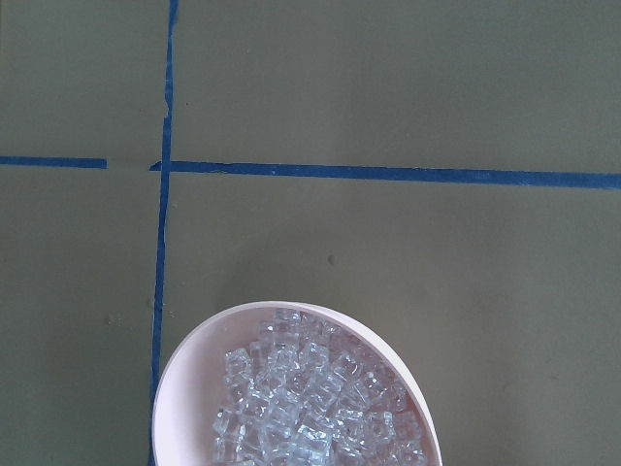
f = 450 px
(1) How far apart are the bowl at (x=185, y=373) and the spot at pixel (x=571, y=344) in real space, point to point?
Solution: 27.8 centimetres
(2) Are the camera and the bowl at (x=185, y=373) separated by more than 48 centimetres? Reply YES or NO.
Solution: NO
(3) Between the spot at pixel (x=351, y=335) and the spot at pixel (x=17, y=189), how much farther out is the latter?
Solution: 17.7 centimetres
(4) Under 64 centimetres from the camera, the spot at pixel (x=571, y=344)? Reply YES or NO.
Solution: YES
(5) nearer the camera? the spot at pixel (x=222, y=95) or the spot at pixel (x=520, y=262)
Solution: the spot at pixel (x=520, y=262)
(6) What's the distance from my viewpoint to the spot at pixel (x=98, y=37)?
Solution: 45.3 centimetres
